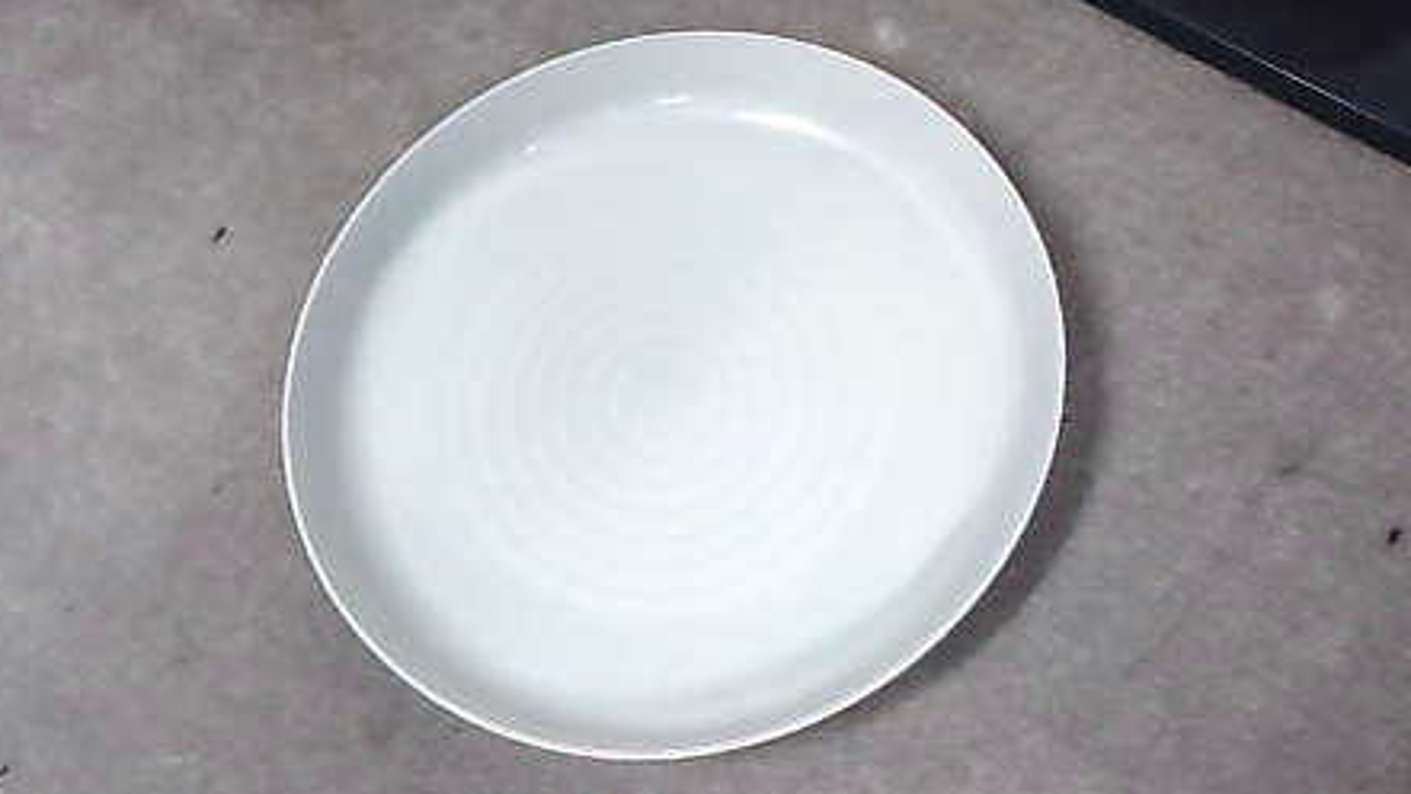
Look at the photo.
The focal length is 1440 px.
- true width of the white plate (inches): 7.3
- viewer distance to the white plate (inches): 13.9
